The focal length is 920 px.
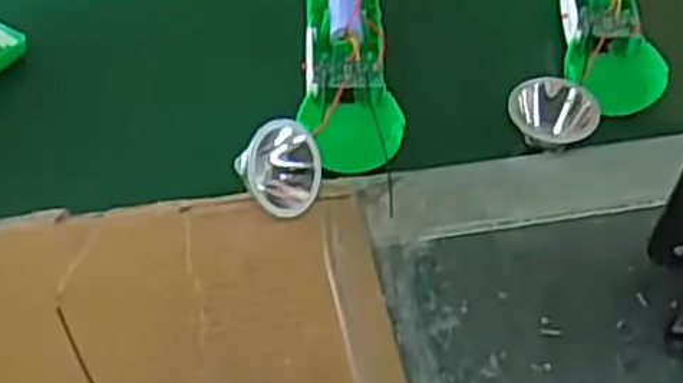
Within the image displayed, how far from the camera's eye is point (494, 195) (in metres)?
0.429

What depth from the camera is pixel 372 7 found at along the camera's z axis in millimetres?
490

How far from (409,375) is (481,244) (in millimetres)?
74

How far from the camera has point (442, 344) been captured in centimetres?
38.9

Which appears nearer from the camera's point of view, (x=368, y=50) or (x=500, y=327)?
(x=500, y=327)

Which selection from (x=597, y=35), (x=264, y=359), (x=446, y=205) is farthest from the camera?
(x=597, y=35)

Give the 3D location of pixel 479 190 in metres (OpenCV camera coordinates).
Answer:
(0.064, -0.001, 0.432)

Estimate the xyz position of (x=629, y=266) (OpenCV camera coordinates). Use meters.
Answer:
(0.127, 0.033, 0.414)

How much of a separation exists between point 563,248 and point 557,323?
0.122ft

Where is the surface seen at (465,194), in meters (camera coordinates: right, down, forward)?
(0.057, 0.001, 0.429)

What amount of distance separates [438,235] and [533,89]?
87 mm

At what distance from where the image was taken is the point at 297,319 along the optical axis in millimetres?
387

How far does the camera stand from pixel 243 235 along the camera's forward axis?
40.9 centimetres

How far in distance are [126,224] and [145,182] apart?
12.4 centimetres

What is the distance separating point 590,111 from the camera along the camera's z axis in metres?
0.438

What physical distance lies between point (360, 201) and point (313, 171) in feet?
0.088

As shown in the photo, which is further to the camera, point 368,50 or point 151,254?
point 368,50

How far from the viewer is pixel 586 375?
0.384 m

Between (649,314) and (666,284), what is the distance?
0.057 feet

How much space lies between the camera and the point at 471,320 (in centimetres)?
39.7

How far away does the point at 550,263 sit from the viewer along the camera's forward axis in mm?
414

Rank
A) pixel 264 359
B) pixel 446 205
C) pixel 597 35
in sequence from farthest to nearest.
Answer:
pixel 597 35 → pixel 446 205 → pixel 264 359
